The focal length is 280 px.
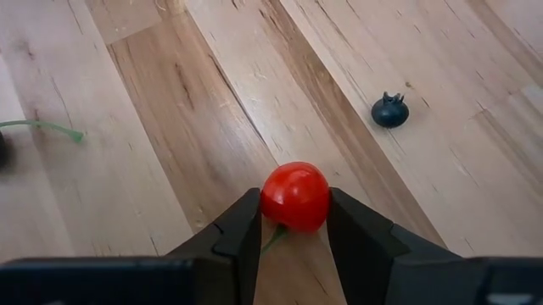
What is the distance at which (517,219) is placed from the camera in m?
0.117

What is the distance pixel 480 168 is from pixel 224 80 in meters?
0.123

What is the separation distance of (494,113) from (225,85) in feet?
0.422

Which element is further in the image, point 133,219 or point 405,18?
point 405,18

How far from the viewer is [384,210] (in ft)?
0.380

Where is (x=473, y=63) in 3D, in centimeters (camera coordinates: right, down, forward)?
(10.0, -4.6, 13.6)

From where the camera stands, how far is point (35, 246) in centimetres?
10.7

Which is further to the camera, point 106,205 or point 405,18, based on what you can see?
point 405,18

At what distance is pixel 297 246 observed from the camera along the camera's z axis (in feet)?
0.364

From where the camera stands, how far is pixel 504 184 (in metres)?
0.121

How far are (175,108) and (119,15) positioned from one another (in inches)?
2.36

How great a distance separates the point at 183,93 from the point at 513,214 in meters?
0.155

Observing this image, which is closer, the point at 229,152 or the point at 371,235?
the point at 371,235

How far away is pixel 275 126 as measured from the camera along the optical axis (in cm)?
12.4

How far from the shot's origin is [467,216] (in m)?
0.117

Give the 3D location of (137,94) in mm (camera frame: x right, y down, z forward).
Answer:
(-62, -28, 125)

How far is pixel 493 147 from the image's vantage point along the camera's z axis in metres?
0.125
